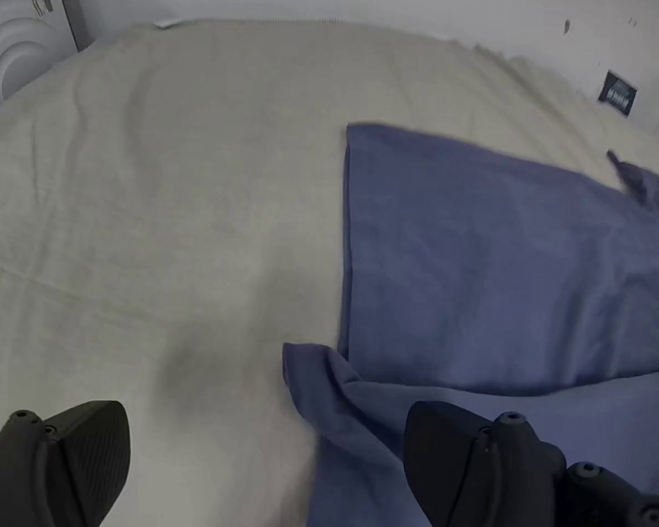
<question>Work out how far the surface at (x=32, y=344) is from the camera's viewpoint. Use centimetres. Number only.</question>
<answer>13.8</answer>
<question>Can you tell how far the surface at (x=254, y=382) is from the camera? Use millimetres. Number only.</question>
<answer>157</answer>
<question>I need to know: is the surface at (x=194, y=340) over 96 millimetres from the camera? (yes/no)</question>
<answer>Yes</answer>
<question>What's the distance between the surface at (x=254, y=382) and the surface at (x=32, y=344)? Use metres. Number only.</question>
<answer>0.156</answer>
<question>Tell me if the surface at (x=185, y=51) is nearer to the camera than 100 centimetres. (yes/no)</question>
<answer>Yes</answer>
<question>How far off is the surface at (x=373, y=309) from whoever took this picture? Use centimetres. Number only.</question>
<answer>19.0</answer>
